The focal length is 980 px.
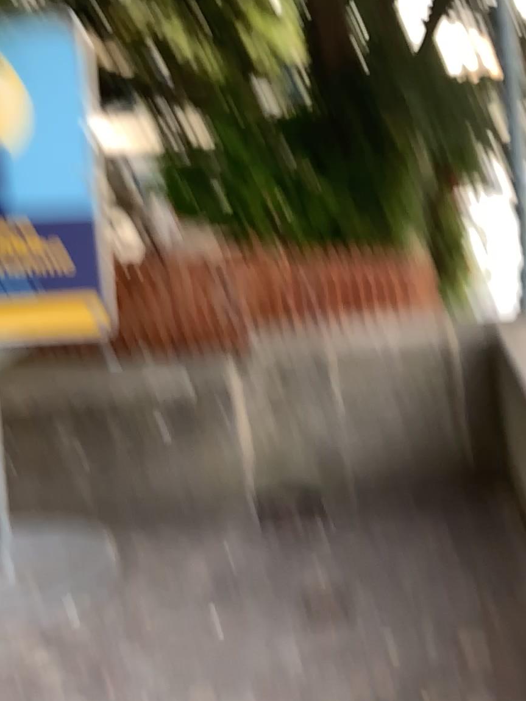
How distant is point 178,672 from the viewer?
10.6ft

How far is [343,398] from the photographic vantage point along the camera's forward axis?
4.58 m

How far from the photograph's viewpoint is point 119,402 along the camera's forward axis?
467cm

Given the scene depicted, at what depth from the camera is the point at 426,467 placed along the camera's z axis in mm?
4599

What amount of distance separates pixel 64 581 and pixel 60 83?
2000 mm

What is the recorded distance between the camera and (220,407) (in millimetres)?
4652

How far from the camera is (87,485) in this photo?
4779 mm

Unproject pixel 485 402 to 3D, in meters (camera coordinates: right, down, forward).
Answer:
(1.01, 0.24, 4.44)

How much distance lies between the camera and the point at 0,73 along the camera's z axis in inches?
155

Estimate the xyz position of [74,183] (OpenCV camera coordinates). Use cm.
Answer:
(-77, -68, 399)

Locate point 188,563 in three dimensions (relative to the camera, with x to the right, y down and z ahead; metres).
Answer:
(-0.30, 0.87, 4.13)

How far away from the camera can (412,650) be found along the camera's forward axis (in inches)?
124

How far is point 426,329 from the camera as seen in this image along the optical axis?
4.50m

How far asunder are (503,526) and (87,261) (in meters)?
2.02
